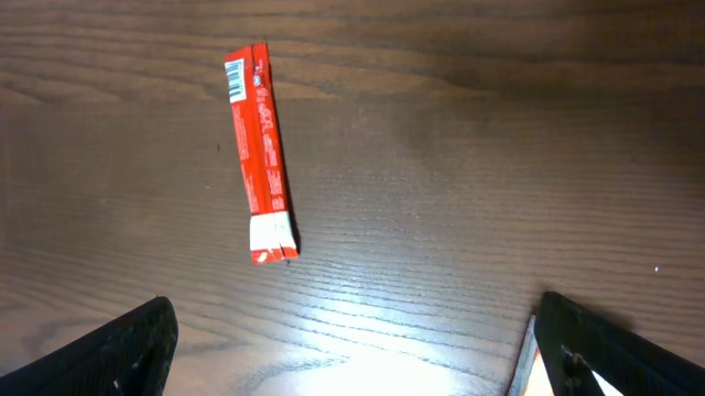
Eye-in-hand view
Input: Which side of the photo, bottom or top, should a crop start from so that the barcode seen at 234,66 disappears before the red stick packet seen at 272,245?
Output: top
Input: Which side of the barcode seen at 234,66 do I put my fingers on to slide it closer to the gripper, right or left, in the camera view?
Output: left
